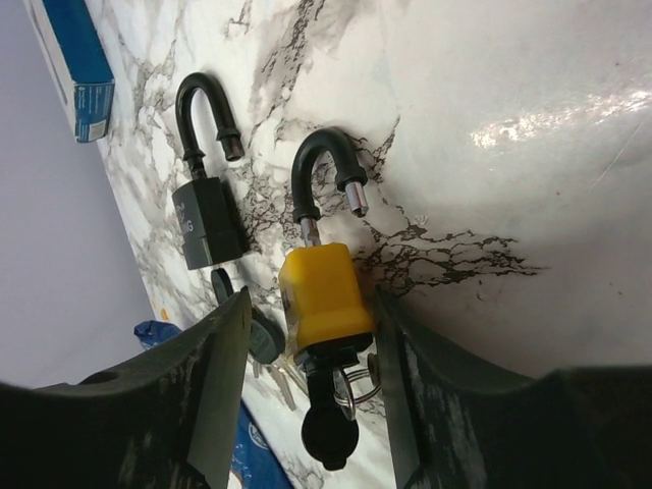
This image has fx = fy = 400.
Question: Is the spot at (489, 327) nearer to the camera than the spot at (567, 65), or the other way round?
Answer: The spot at (567, 65).

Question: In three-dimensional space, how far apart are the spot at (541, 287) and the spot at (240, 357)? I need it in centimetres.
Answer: 8.8 cm.

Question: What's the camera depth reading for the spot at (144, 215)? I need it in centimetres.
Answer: 42.9 cm.

